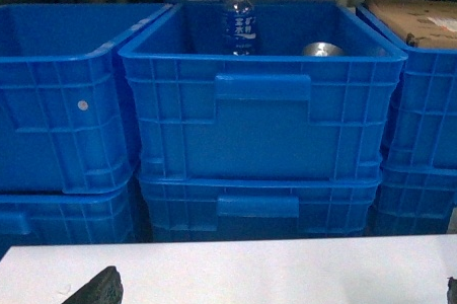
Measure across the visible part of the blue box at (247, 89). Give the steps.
Physical span ~ 29.1 cm
Edges: (133, 88), (392, 92)
Span in pixels = sqrt((392 - 133)**2 + (92 - 88)**2) = 259 px
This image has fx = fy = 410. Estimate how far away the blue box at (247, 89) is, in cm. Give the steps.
Distance from the camera = focal length * physical span / span in pixels = 410 * 29.1 / 259 = 46.1 cm
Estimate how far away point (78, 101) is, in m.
0.43
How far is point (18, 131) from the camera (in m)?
0.44
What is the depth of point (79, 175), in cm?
47.3
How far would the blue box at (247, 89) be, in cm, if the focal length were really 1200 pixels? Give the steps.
Distance from the camera = focal length * physical span / span in pixels = 1200 * 29.1 / 259 = 134.8 cm
